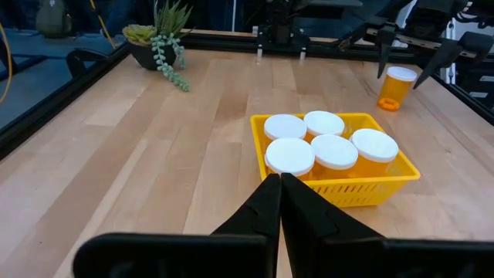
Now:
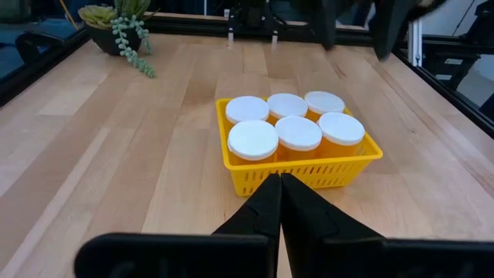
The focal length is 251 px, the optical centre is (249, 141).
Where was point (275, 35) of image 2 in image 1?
[303, 52]
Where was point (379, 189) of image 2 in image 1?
[414, 210]
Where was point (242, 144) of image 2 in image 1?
[279, 161]
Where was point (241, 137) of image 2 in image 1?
[279, 153]
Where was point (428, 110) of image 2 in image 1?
[464, 130]
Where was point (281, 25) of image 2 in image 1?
[307, 41]
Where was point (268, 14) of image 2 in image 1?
[296, 31]
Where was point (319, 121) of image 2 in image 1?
[353, 139]
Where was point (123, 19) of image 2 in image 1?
[161, 37]
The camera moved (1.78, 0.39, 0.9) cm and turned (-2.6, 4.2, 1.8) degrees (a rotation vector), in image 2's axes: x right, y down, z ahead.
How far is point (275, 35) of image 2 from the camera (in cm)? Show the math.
Same point in image 1: (303, 52)
Lens distortion: small
Without the rotation = (303, 52) rotated by (2.6, -4.2, -1.8) degrees = (282, 39)
Parallax in x = 282 - 275 = 7 px, too small to triangulate
Estimated depth ~ 60.0 cm
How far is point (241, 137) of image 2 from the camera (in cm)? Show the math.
Same point in image 1: (279, 153)
Lens distortion: small
Without the rotation = (279, 153) rotated by (2.6, -4.2, -1.8) degrees = (261, 141)
Parallax in x = 261 - 241 = 20 px
Pixels from centre = 261 - 249 = 12 px
Depth = (focal length * move right - pixels from centre * move ahead) / parallax = (251 * 1.78 - 12 * 0.9) / 20 = (446.78 - 10.8) / 20 = 435.98 / 20 = 21.8 cm
